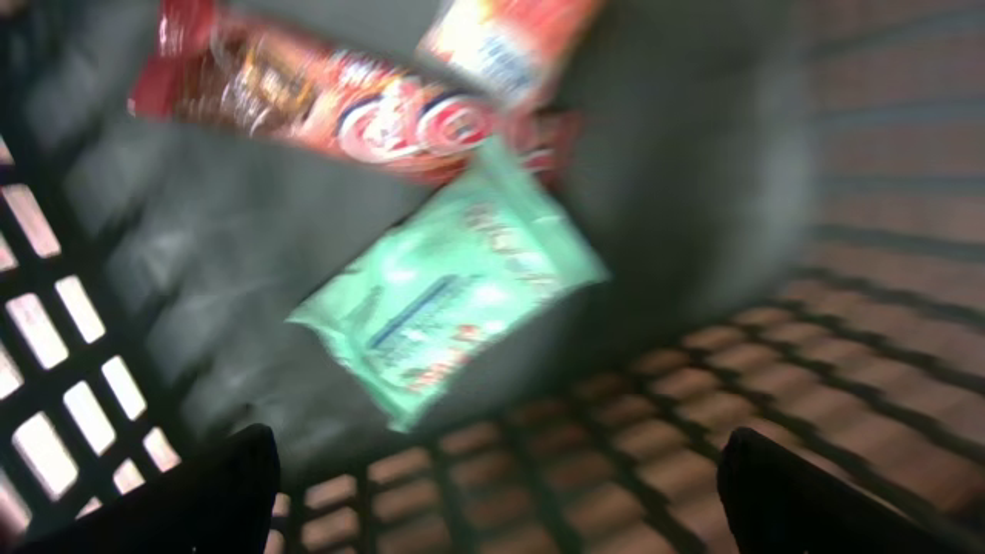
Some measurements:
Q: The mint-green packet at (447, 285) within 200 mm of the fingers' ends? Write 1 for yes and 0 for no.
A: 1
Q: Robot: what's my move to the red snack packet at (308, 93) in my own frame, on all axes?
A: 77 mm left, 50 mm up and 146 mm forward
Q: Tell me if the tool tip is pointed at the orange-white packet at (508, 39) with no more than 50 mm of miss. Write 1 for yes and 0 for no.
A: 0
